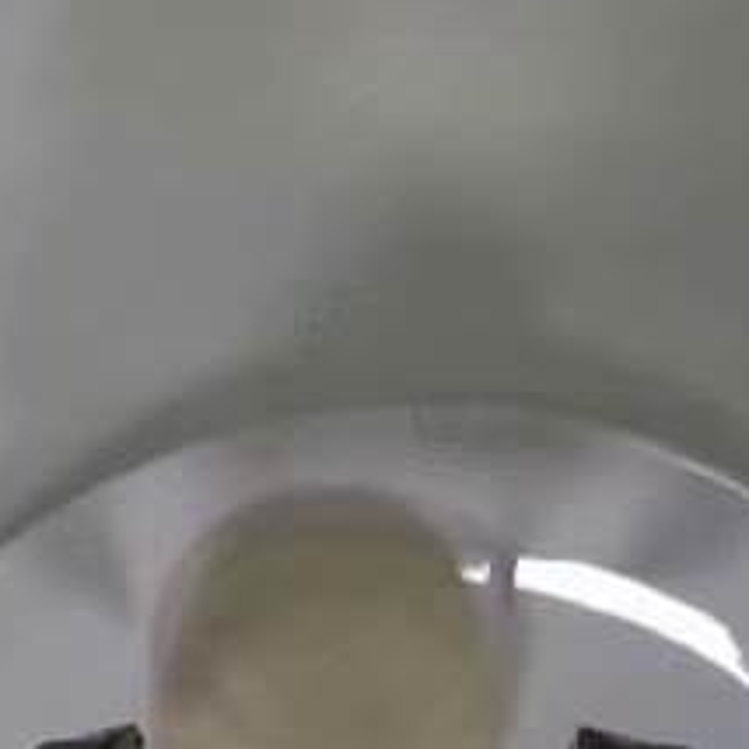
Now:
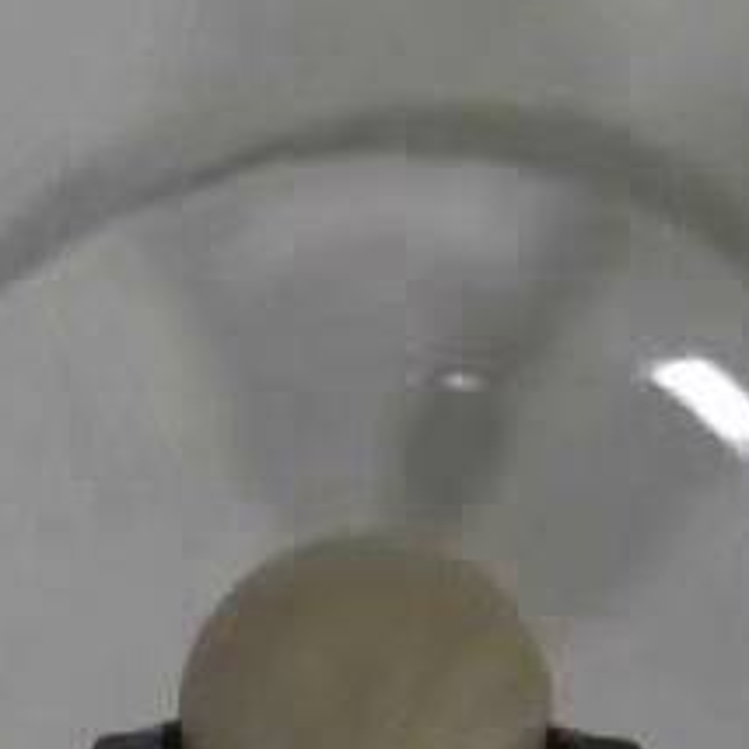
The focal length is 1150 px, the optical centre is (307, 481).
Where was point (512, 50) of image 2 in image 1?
[293, 310]
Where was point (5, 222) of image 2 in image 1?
out of view
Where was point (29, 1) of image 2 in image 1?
out of view
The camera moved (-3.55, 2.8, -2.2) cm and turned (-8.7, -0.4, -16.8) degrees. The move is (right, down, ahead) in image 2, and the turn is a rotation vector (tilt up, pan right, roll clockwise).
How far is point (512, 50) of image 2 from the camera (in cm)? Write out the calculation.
Match in image 1: (293, 310)
Lens distortion: small
Without the rotation = (293, 310) rotated by (8.7, 0.4, 16.8) degrees = (378, 133)
Parallax in x = 378 - 512 = -134 px
Pixels from centre = 378 - 307 = 71 px
Depth = (focal length × move right - pixels from centre × move ahead) / parallax = (1150 × (-3.55) - 71 × (-2.2)) / (-134) = (-4082.5 - (-156.2)) / (-134) = -3926.3 / (-134) = 29.3 cm
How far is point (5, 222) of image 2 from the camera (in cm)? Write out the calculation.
Match in image 1: out of view, so can't triangulate
Estimated depth ≈ 29.3 cm
